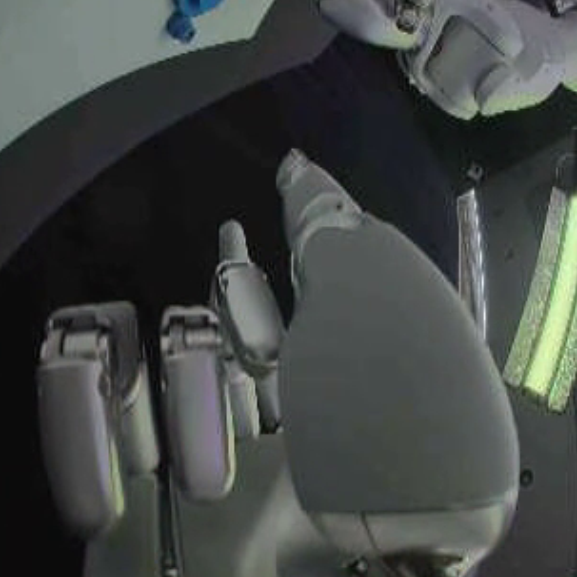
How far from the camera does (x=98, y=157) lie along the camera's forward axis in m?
0.240

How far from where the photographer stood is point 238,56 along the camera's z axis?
336 millimetres

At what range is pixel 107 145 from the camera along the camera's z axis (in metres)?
0.241

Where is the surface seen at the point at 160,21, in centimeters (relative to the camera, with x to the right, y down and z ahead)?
(-11.1, -18.0, 15.8)

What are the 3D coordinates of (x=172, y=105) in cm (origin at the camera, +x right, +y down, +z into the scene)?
(-16.4, -20.2, 30.4)

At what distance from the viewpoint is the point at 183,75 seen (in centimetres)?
26.6

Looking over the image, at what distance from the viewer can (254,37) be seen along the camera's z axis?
1.030ft

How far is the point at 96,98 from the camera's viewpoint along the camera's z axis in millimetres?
170

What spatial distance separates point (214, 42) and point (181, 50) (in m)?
0.054

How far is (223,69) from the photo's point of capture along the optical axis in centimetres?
33.6

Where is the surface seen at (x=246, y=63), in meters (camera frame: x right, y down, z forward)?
(-0.076, -0.312, 0.380)

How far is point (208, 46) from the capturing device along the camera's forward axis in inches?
10.01

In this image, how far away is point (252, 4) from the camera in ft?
0.770
